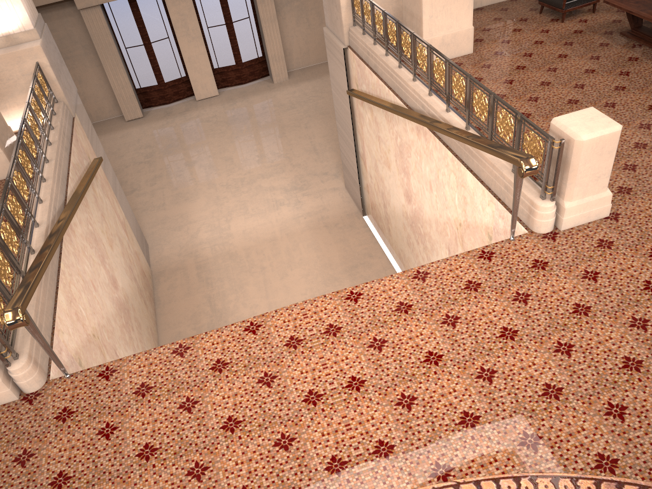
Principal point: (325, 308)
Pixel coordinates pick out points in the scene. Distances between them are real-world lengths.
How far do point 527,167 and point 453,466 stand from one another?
218 centimetres

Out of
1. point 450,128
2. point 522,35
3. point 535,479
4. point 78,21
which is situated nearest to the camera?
point 535,479

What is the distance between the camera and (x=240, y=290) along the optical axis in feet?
30.3

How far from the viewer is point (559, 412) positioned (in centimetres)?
343

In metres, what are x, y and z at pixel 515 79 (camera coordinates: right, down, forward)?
(2.25, -2.72, 6.65)

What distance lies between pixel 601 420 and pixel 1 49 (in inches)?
315

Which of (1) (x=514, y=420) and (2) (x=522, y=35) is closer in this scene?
(1) (x=514, y=420)

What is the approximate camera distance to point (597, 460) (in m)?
3.18

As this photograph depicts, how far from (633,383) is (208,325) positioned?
21.2ft

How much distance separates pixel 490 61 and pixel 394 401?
5330 millimetres

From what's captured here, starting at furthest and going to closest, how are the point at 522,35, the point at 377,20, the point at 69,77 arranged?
the point at 69,77 → the point at 522,35 → the point at 377,20

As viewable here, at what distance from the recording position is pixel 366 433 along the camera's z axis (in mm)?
3524

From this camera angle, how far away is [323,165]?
458 inches

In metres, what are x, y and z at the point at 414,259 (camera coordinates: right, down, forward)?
(1.28, -0.72, 8.13)

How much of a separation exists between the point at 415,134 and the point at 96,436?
15.6 feet

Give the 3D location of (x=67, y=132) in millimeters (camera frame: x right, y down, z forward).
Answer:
(-3316, -2270, 7205)

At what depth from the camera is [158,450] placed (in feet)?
12.0

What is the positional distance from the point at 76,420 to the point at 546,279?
3.58 m

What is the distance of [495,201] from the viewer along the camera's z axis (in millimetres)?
5072

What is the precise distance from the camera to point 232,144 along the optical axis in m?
12.9

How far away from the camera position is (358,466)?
337 centimetres

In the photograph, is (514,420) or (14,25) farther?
(14,25)

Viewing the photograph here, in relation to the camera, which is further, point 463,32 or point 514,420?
point 463,32
